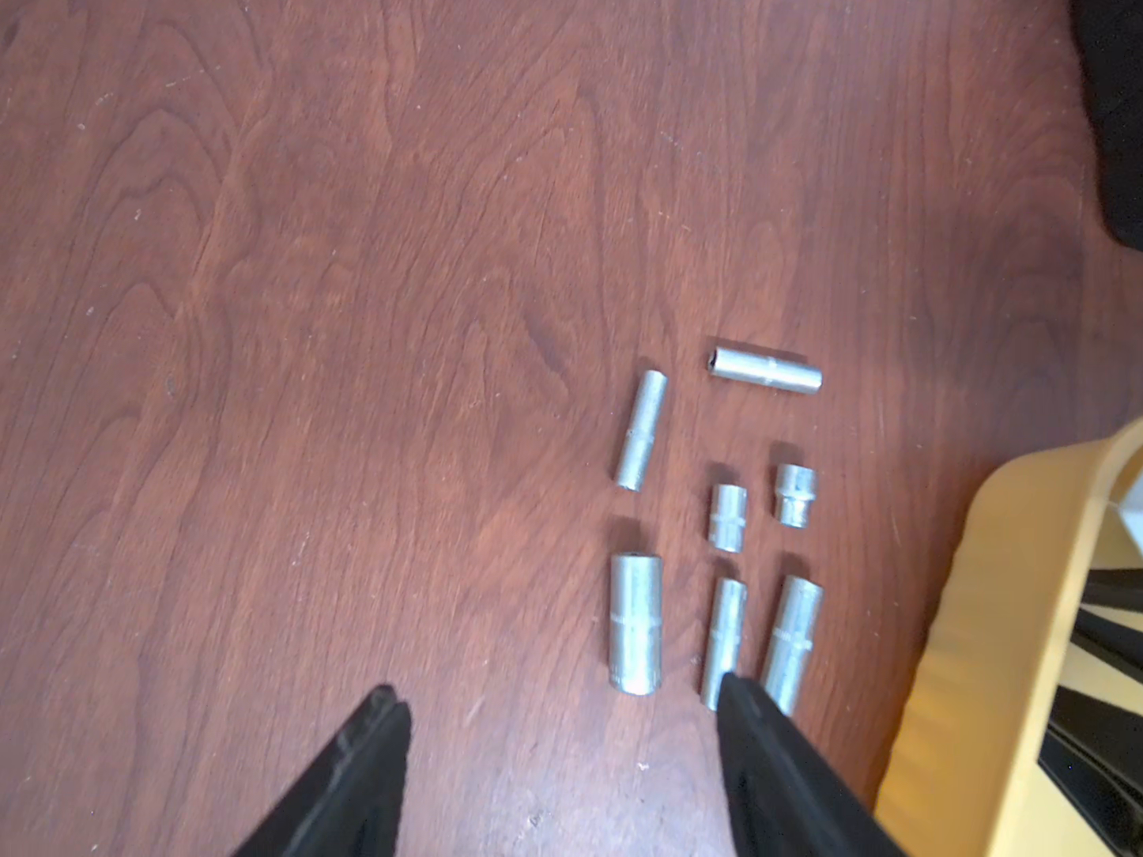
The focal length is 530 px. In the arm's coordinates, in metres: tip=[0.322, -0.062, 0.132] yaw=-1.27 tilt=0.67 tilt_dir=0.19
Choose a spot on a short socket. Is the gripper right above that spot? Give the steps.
Short socket: pixel (794, 479)
Spot straight below the gripper: (546, 587)
Gap right in the picture: about 0.100 m
Gap up in the picture: about 0.040 m
Picture right, in the arm's axes = (cos(yaw), sin(yaw)) = (cos(-1.27), sin(-1.27)) = (0.296, -0.955)
Picture up, in the arm's axes = (-sin(yaw), cos(yaw)) = (0.955, 0.296)
Move = gap right * picture right + gap up * picture up = 0.100 * (0.296, -0.955) + 0.040 * (0.955, 0.296) = (0.068, -0.084) m
Target = tip + move = (0.322, -0.062) + (0.068, -0.084) = (0.390, -0.146) m
Length of the move = sqrt(0.068^2 + (-0.084)^2) = 0.108 m
Lined up (within 0.02 m)? 0.108 >= 0.02, so no
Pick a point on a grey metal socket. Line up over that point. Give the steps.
Grey metal socket: pixel (651, 387)
Spot straight below the gripper: (546, 587)
Gap right in the picture: about 0.044 m
Gap up in the picture: about 0.075 m
Picture right, in the arm's axes = (cos(yaw), sin(yaw)) = (cos(-1.27), sin(-1.27)) = (0.296, -0.955)
Picture up, in the arm's axes = (-sin(yaw), cos(yaw)) = (0.955, 0.296)
Move = gap right * picture right + gap up * picture up = 0.044 * (0.296, -0.955) + 0.075 * (0.955, 0.296) = (0.085, -0.020) m
Target = tip + move = (0.322, -0.062) + (0.085, -0.020) = (0.407, -0.082) m
Length of the move = sqrt(0.085^2 + (-0.020)^2) = 0.087 m
Lined up before moving (within 0.02 m)? 0.087 >= 0.02, so no
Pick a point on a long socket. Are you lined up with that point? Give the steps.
Long socket: pixel (730, 591)
Spot straight below the gripper: (546, 587)
Gap right in the picture: about 0.074 m
Gap up in the picture: about -0.002 m
Picture right, in the arm's axes = (cos(yaw), sin(yaw)) = (cos(-1.27), sin(-1.27)) = (0.296, -0.955)
Picture up, in the arm's axes = (-sin(yaw), cos(yaw)) = (0.955, 0.296)
Move = gap right * picture right + gap up * picture up = 0.074 * (0.296, -0.955) + (-0.002) * (0.955, 0.296) = (0.020, -0.071) m
Target = tip + move = (0.322, -0.062) + (0.020, -0.071) = (0.342, -0.133) m
Length of the move = sqrt(0.020^2 + (-0.071)^2) = 0.074 m
Lined up (within 0.02 m)? 0.074 >= 0.02, so no
